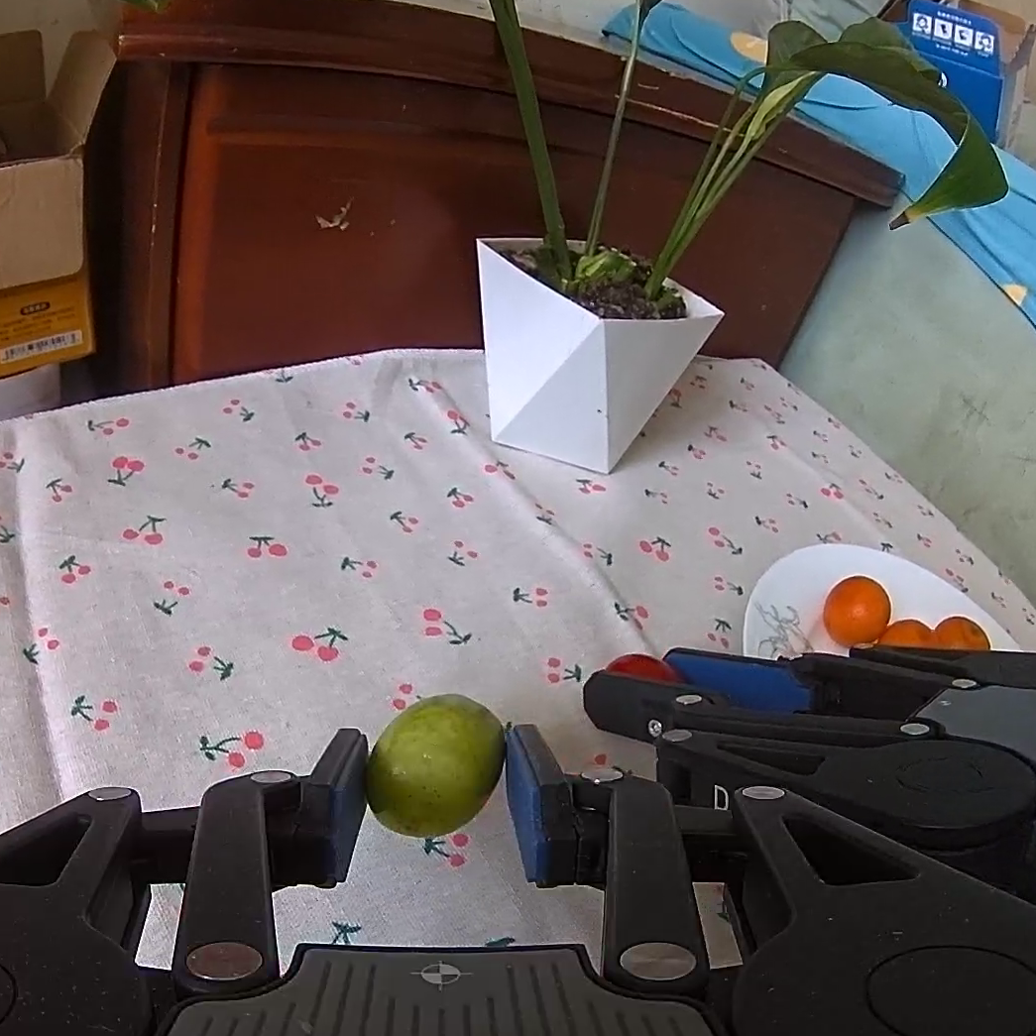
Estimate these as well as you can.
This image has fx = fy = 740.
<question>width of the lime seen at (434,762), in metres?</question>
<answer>Around 0.026 m, I'd say.</answer>
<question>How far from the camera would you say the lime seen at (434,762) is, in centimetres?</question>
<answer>Close to 14.0 cm.</answer>
